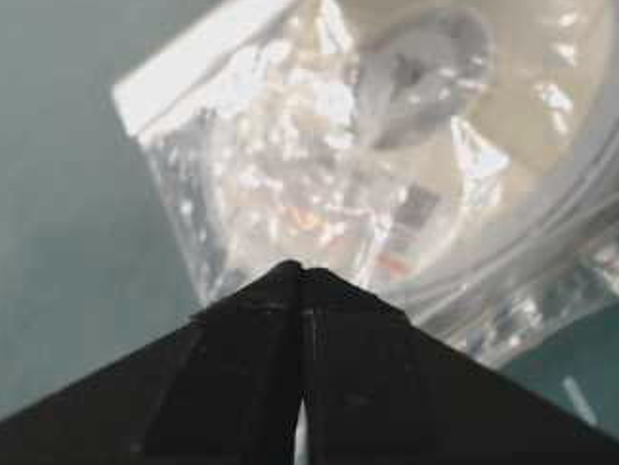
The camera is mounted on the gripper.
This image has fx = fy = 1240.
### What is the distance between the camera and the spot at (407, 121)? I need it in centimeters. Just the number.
40

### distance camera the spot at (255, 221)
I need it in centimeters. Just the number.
43

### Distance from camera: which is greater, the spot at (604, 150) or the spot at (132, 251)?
spot at (132, 251)

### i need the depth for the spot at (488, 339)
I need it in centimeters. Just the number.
36

